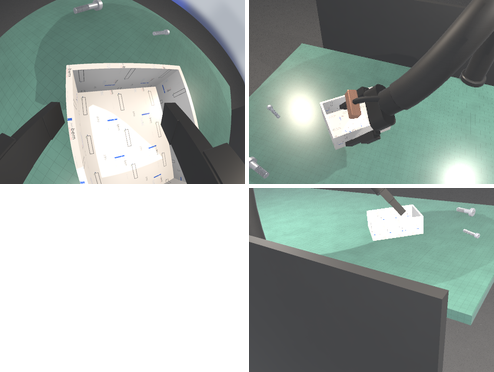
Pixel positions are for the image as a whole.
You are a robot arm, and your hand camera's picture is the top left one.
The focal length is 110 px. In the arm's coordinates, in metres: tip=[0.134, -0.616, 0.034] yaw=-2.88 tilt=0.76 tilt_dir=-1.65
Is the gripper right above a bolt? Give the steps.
Bolt: pixel (95, 5)
Going straight down, the gripper lands at: (103, 119)
Gap right in the picture: about -0.047 m
Gap up in the picture: about 0.242 m
Picture right, in the arm's axes = (cos(yaw), sin(yaw)) = (cos(-2.88), sin(-2.88)) = (-0.966, -0.259)
Picture up, in the arm's axes = (-sin(yaw), cos(yaw)) = (0.259, -0.966)
Move = gap right * picture right + gap up * picture up = -0.047 * (-0.966, -0.259) + 0.242 * (0.259, -0.966) = (0.108, -0.222) m
Goal = tip + move = (0.134, -0.616) + (0.108, -0.222) = (0.242, -0.838) m
Distance to move = sqrt(0.108^2 + (-0.222)^2) = 0.247 m
Lined up (within 0.02 m)? 0.247 >= 0.02, so no
